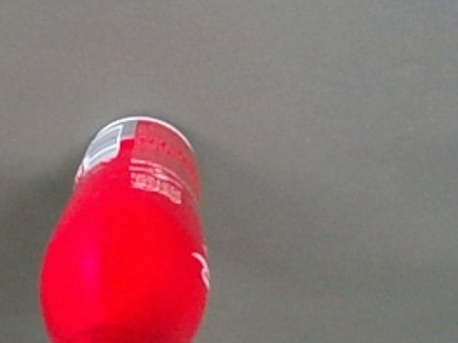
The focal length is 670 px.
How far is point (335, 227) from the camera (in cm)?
32.6
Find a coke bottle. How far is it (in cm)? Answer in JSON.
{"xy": [124, 269], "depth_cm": 17.0}
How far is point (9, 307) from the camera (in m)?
0.324
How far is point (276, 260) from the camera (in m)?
0.328
